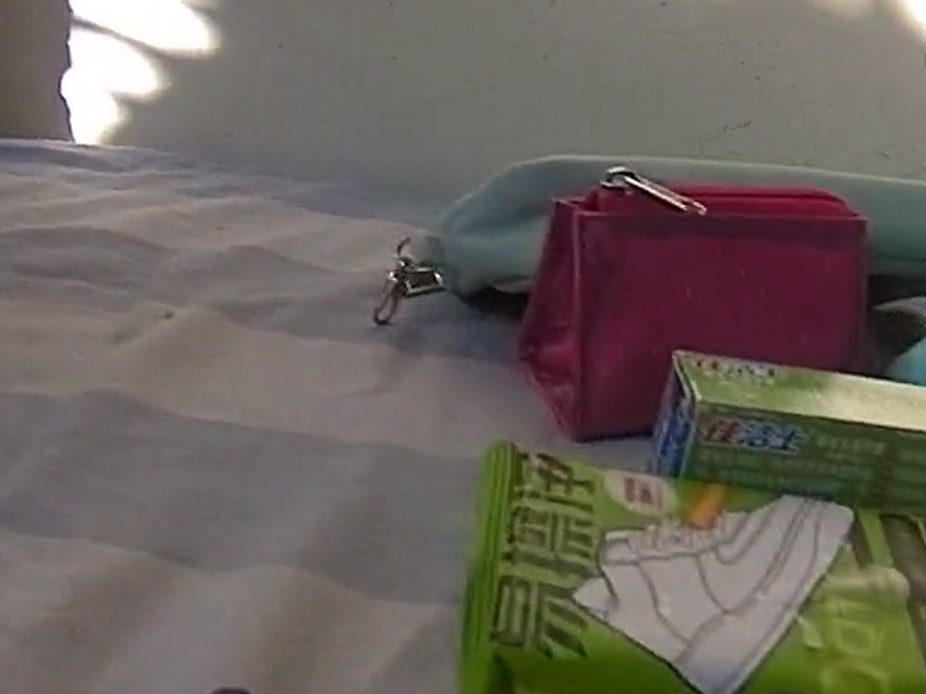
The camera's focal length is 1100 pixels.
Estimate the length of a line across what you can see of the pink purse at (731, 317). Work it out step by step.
Physical size ≈ 10.4 cm
Edge pixels: (530, 296), (861, 332)
Apparent size = √((861 − 530)² + (332 − 296)²) = 333 px
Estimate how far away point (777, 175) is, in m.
0.350
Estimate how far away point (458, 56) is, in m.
0.471
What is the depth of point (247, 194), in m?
0.452
